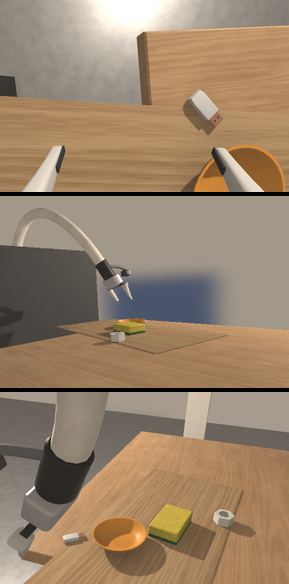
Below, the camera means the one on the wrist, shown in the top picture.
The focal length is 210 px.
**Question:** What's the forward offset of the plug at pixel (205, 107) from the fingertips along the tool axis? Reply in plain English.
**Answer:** Along where the gripper points, the separation between its tips and the plug at pixel (205, 107) is 0.090 meters.

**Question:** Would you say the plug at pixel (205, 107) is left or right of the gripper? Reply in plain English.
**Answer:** Relative to my fingers, the plug at pixel (205, 107) is on my right.

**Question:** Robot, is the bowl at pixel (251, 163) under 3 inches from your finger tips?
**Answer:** Nope.

